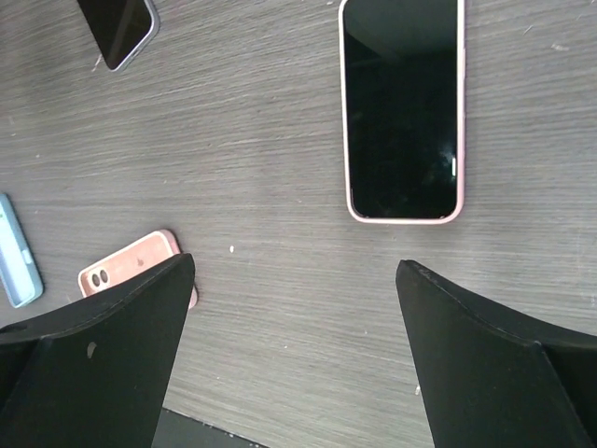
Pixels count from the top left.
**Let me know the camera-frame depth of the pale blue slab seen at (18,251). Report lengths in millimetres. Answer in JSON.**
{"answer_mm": 486}

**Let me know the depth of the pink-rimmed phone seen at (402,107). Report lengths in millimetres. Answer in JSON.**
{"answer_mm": 228}

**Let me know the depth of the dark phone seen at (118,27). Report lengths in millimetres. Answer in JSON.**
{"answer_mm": 339}

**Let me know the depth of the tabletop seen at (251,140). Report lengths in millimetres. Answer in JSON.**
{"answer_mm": 297}

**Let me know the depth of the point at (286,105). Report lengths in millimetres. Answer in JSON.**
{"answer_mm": 277}

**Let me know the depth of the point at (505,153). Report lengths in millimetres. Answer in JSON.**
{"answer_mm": 216}

